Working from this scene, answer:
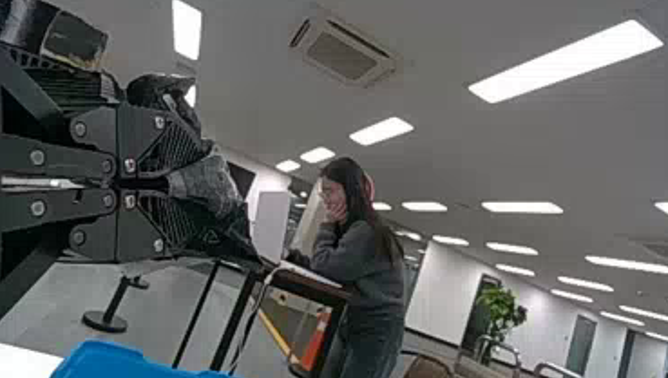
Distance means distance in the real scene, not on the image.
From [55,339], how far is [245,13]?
9.075ft

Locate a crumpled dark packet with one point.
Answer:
(212, 187)

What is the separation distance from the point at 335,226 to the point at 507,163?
3.286 meters

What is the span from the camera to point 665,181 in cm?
347.0

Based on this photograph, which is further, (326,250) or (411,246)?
(411,246)

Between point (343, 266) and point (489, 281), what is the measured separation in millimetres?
6652

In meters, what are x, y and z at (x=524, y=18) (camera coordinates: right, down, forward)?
(1.113, -0.998, 2.278)

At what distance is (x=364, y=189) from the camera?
164.8 centimetres

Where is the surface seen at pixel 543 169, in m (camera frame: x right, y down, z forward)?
(2.203, -0.210, 4.127)

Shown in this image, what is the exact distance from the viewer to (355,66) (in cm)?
352.3

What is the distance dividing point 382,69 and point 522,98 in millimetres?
1160

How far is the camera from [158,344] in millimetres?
2998

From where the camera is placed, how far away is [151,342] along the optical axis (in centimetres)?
299.1

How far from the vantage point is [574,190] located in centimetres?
437.3

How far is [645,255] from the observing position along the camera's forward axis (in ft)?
18.440

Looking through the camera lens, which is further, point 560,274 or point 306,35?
point 560,274

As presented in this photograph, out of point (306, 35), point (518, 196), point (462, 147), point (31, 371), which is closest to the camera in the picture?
point (31, 371)

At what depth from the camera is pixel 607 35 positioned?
2081mm
